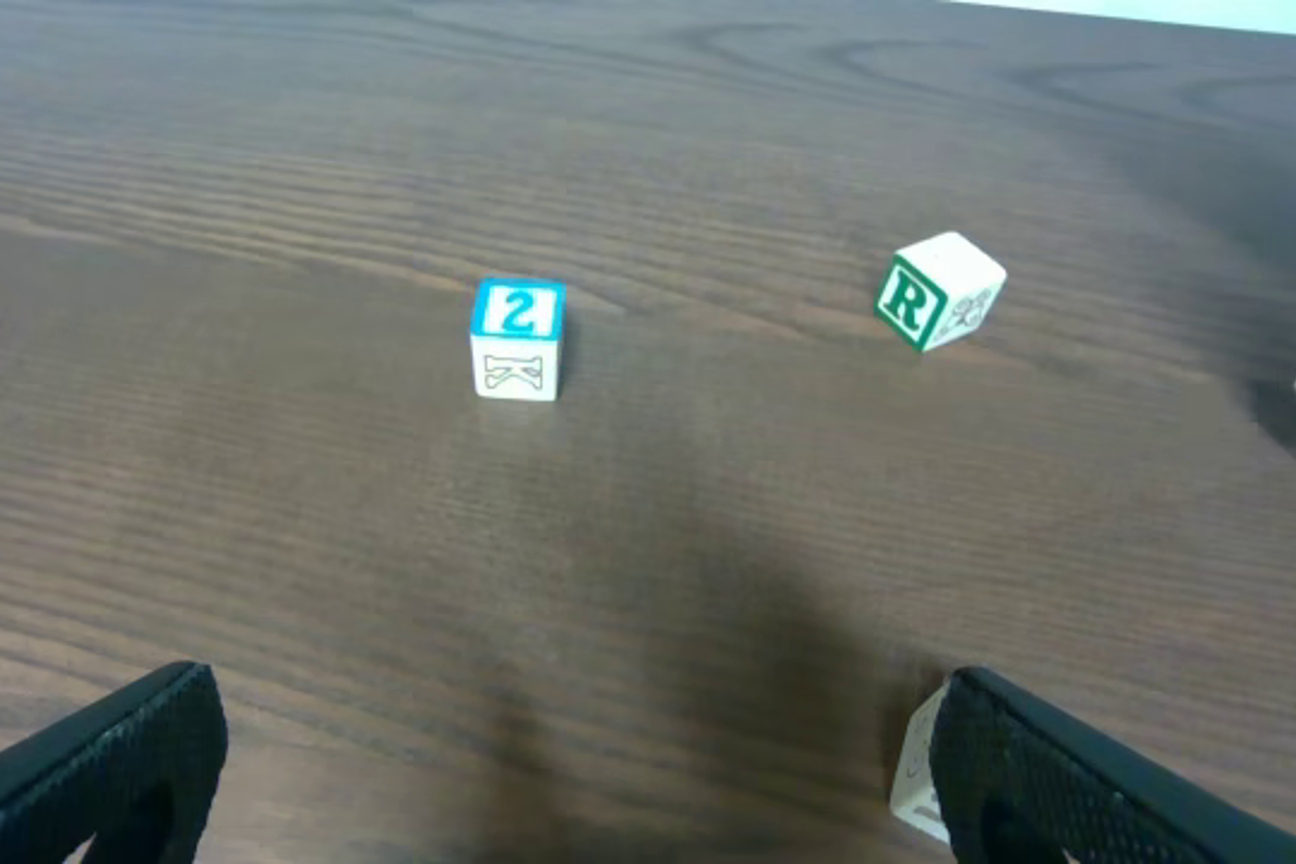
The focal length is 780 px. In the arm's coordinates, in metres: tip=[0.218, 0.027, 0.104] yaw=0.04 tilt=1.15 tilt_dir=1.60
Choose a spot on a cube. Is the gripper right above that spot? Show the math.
Cube: pixel (942, 286)
Spot straight below the gripper: below the image
Gap right in the image ≈ 0.136 m
Gap up in the image ≈ 0.188 m
Image right, in the arm's axes = (cos(yaw), sin(yaw)) = (cos(0.04), sin(0.04)) = (0.999, 0.040)
Image up, in the arm's axes = (-sin(yaw), cos(yaw)) = (-0.040, 0.999)
Move = gap right × image right + gap up × image up = 0.136 × (0.999, 0.040) + 0.188 × (-0.040, 0.999) = (0.128, 0.193) m
Goal = tip + move = (0.218, 0.027) + (0.128, 0.193) = (0.346, 0.220) m
Distance to move = √(0.128² + 0.193²) = 0.232 m
Lined up (within 0.02 m)? 0.232 ≥ 0.02, so no
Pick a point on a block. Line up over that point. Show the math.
Block: pixel (915, 802)
Spot straight below the gripper: below the image
Gap right in the image ≈ 0.089 m
Gap up in the image ≈ 0.018 m
Image right, in the arm's axes = (cos(yaw), sin(yaw)) = (cos(0.04), sin(0.04)) = (0.999, 0.040)
Image up, in the arm's axes = (-sin(yaw), cos(yaw)) = (-0.040, 0.999)
Move = gap right × image right + gap up × image up = 0.089 × (0.999, 0.040) + 0.018 × (-0.040, 0.999) = (0.088, 0.022) m
Goal = tip + move = (0.218, 0.027) + (0.088, 0.022) = (0.306, 0.049) m
Distance to move = √(0.088² + 0.022²) = 0.091 m
Lined up to begin with (within 0.02 m)? 0.091 ≥ 0.02, so no
